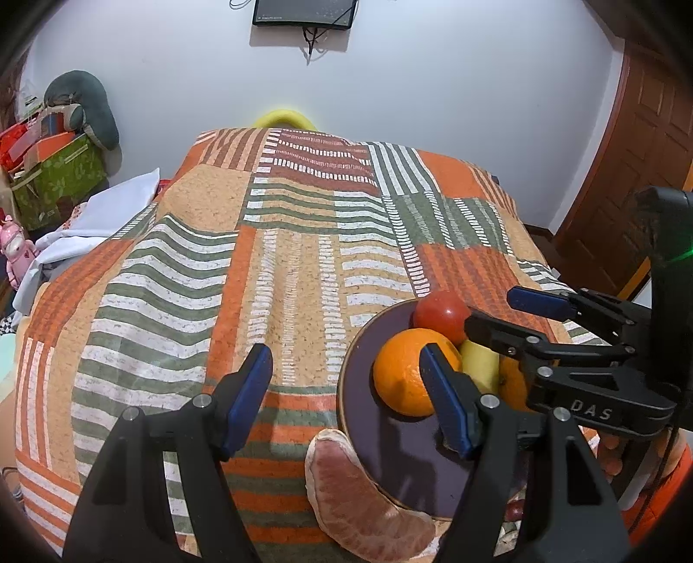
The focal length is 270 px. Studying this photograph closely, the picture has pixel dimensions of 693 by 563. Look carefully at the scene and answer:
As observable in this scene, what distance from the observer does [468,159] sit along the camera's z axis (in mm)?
1276

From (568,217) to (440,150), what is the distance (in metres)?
1.298

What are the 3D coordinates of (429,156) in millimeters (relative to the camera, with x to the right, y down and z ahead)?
(169, -256, 495)

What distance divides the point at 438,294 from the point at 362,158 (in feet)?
1.148

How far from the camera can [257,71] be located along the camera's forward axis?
827mm

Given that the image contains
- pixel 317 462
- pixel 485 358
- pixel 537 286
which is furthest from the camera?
pixel 537 286

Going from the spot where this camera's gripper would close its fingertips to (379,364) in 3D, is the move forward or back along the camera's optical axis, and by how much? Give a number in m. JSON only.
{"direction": "forward", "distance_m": 0.041}

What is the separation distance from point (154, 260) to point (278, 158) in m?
0.256

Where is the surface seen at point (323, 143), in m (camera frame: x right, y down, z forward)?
(-0.045, -0.254, 0.452)

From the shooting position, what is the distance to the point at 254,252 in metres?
0.260

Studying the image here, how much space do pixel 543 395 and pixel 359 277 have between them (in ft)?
0.676

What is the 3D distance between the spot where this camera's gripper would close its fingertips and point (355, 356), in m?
0.061

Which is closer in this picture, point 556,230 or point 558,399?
point 558,399

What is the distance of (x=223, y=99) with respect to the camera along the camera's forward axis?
2.899ft

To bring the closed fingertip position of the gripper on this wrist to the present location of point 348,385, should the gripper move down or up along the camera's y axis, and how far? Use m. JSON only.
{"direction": "down", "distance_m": 0.037}

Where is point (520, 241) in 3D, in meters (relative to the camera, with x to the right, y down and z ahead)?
(0.320, -0.071, 0.415)

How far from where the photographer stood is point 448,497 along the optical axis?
0.417 feet

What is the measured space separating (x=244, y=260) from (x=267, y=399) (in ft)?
0.464

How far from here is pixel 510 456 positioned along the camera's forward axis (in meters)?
0.047

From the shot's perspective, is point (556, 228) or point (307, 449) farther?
point (556, 228)

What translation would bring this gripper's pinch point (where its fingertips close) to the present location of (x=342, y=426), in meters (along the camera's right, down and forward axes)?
(-0.003, 0.057, 0.019)

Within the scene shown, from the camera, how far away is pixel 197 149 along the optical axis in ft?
1.358

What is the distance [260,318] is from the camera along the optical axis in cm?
20.4

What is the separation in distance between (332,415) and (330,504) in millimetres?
66

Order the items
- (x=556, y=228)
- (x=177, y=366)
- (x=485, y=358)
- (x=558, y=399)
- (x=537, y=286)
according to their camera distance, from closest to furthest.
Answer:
1. (x=558, y=399)
2. (x=177, y=366)
3. (x=485, y=358)
4. (x=537, y=286)
5. (x=556, y=228)

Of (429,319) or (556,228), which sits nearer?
(429,319)

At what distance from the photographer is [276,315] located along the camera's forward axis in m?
0.218
